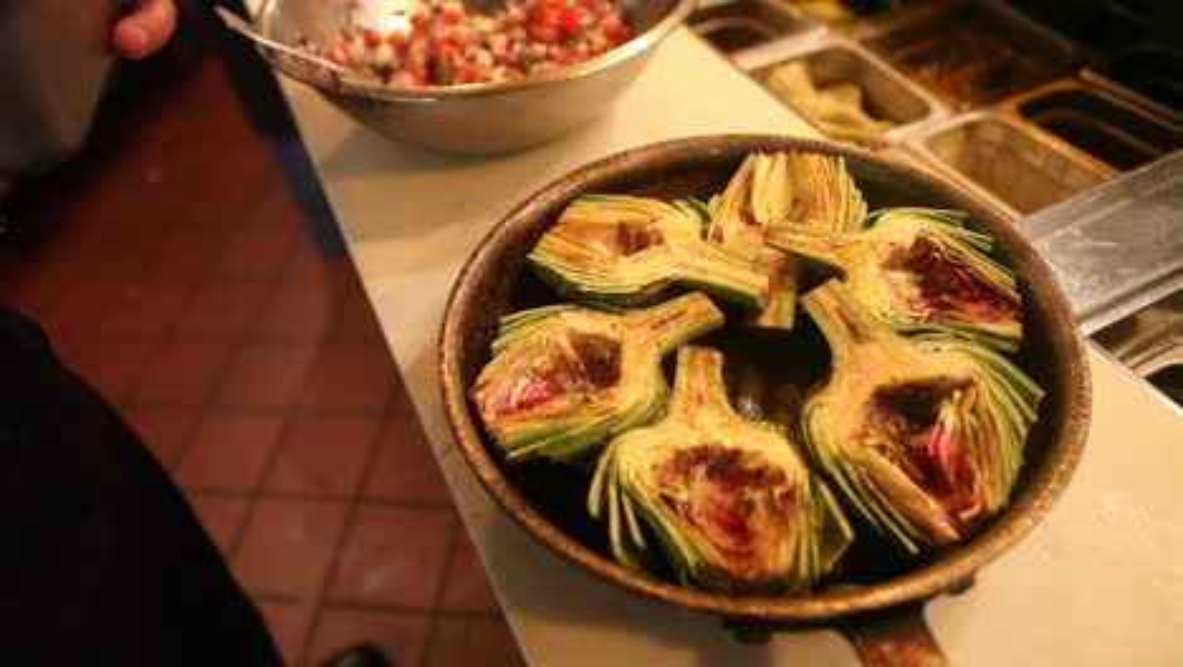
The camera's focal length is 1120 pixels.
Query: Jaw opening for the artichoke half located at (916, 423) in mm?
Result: approx. 77 millimeters
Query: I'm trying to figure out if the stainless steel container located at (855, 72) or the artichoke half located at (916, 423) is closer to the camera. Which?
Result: the artichoke half
